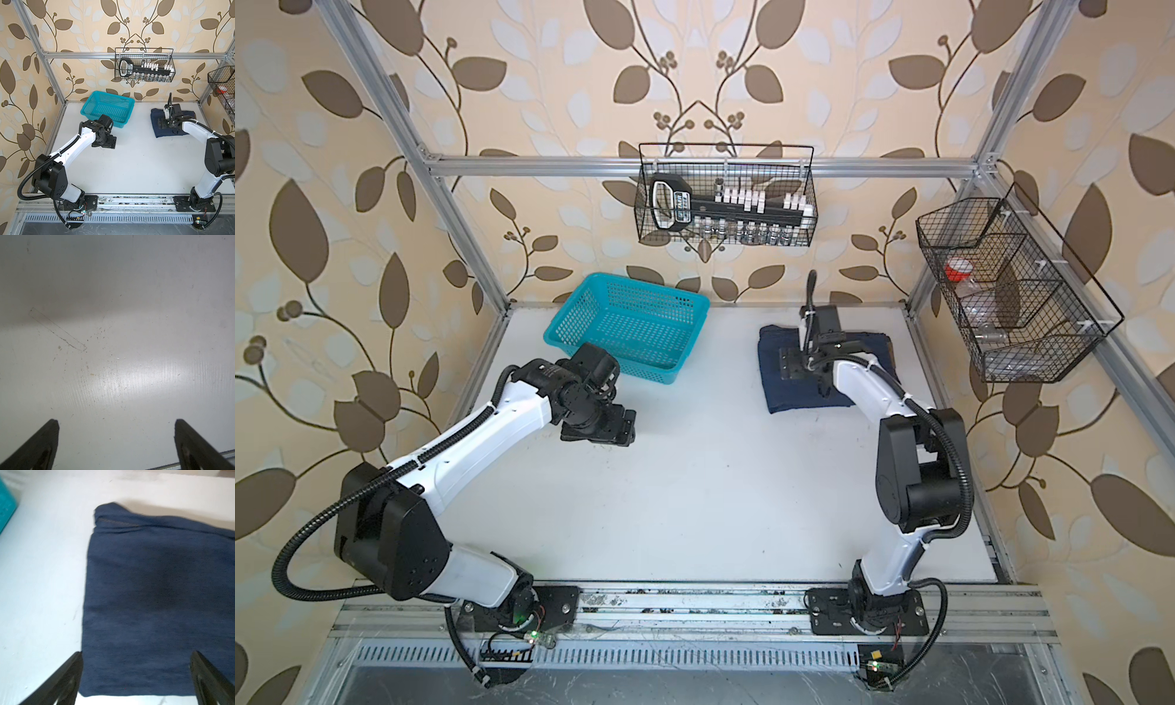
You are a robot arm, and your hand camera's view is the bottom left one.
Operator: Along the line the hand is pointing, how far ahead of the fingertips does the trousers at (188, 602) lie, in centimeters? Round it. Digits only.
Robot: 9
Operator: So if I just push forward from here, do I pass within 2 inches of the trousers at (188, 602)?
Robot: No.
